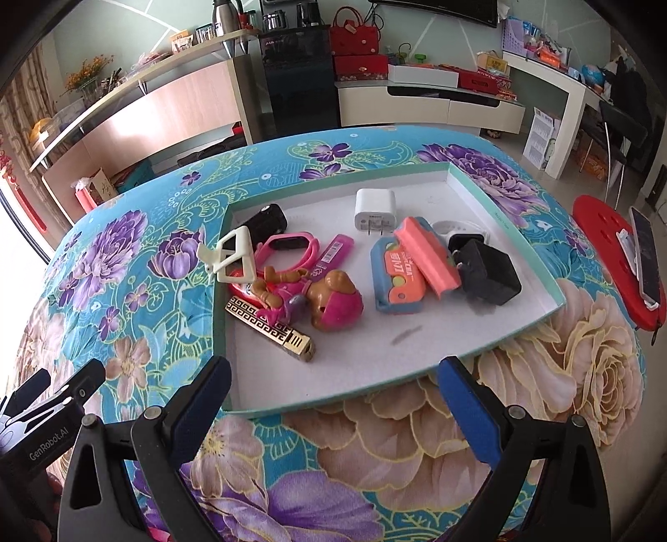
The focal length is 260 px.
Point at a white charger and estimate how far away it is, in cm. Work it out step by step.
Location: (372, 207)
Endpoints: (354, 210), (396, 211)
Apparent span = sqrt((396 - 354)**2 + (211 - 210)**2) = 42 px
Physical span ~ 4.1 cm
Distance = focal length * physical span / apparent span = 260 * 4.1 / 42 = 25.4 cm
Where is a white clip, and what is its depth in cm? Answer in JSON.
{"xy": [233, 254], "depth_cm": 19.2}
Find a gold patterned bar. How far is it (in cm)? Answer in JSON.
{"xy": [271, 331], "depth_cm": 18.3}
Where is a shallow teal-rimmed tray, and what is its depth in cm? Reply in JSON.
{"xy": [513, 227], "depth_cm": 21.0}
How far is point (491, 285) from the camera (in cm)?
16.8
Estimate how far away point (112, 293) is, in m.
0.250
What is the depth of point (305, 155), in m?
0.366
